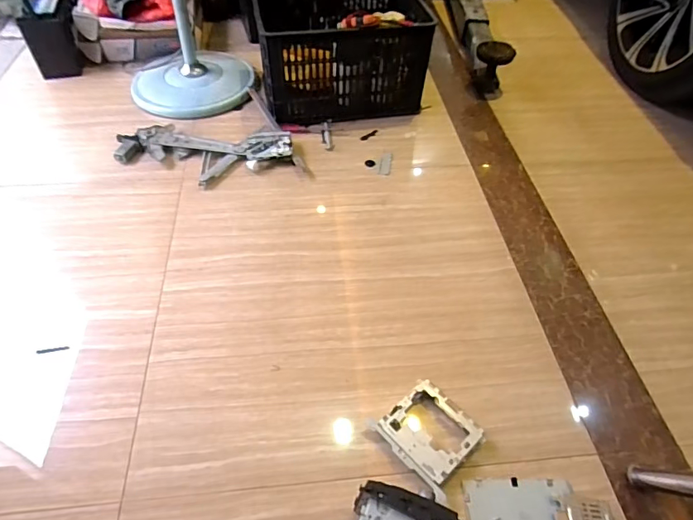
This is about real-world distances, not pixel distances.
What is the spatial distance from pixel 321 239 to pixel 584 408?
2.152 feet

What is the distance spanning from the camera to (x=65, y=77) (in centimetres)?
170.7

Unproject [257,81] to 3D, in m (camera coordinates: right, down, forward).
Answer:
(-0.303, -0.610, 1.597)

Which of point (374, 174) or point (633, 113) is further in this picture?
point (633, 113)

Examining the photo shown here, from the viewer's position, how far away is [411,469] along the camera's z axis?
0.774 metres

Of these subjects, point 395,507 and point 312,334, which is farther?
point 312,334

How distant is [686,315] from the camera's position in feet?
3.293

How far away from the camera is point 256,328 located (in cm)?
96.8

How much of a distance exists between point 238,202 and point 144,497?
2.317 ft

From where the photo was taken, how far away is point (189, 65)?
5.092 feet

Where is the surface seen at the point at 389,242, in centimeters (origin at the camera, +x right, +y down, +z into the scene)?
(10.4, -4.3, 113.3)

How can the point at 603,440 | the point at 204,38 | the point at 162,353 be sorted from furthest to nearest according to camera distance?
the point at 204,38, the point at 162,353, the point at 603,440

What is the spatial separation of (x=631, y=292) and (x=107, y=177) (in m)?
1.351

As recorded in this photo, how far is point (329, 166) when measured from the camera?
4.293ft

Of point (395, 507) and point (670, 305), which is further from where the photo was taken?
point (670, 305)

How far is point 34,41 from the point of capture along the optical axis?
1.582 metres

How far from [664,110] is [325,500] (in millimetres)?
1509

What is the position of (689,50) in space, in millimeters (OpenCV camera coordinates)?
(961, -586, 1310)

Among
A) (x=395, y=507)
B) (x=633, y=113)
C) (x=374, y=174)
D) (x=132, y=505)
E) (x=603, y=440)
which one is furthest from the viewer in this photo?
(x=633, y=113)

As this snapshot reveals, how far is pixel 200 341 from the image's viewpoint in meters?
0.947

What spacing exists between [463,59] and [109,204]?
131.0 cm

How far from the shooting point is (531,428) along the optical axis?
33.55 inches

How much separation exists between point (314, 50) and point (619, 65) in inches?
42.20
